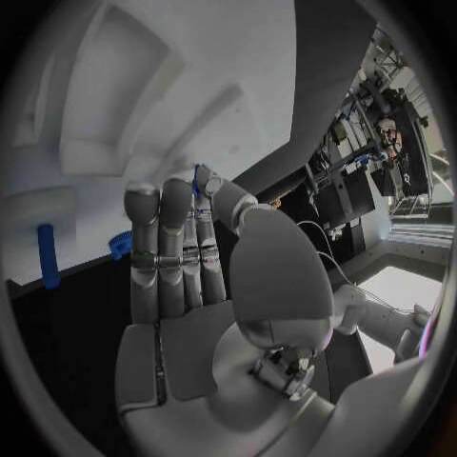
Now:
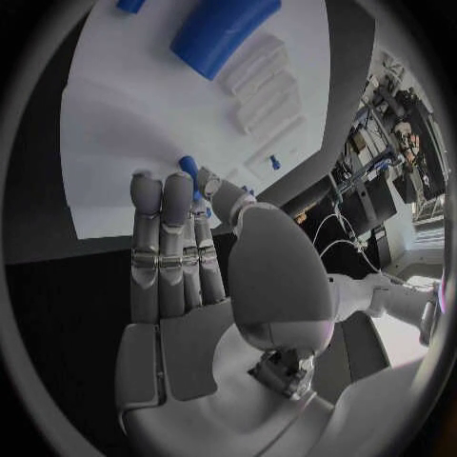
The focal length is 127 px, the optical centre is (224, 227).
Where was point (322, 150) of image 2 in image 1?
[293, 142]
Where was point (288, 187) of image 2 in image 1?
[251, 184]
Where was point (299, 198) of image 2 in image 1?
[272, 186]
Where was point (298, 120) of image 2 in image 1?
[229, 95]
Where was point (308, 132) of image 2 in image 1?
[263, 117]
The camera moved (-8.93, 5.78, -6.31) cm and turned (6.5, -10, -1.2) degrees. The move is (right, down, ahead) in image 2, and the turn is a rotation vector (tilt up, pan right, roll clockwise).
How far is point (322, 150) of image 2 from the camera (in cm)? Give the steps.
Same point in image 1: (293, 142)
Lens distortion: too large to triangulate
Depth by eye: about 26.0 cm
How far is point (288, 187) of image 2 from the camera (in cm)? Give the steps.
Same point in image 1: (251, 184)
Lens distortion: too large to triangulate
Depth by eye: about 42.0 cm
